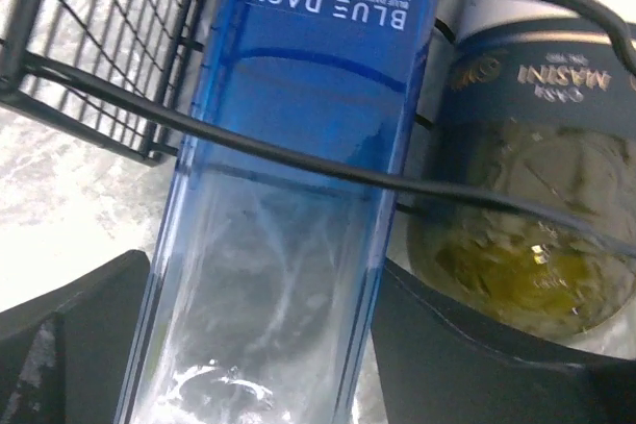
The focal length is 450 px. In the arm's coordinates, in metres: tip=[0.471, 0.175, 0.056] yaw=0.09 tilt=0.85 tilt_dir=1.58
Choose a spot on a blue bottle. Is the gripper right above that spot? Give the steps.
Blue bottle: at (297, 63)
Where the gripper would land: (247, 244)
Offset right in the image ≈ 0.011 m
Offset up in the image ≈ 0.059 m
Image right, in the arm's axes = (cos(yaw), sin(yaw)) = (cos(0.09), sin(0.09)) = (0.996, 0.090)
Image up, in the arm's axes = (-sin(yaw), cos(yaw)) = (-0.090, 0.996)
Move = offset right * image right + offset up * image up = 0.011 * (0.996, 0.090) + 0.059 * (-0.090, 0.996) = (0.006, 0.060) m
New position = tip + move = (0.471, 0.175) + (0.006, 0.060) = (0.477, 0.235) m
Distance to move = sqrt(0.006^2 + 0.060^2) = 0.060 m
Lined up (within 0.02 m)? 0.060 >= 0.02, so no
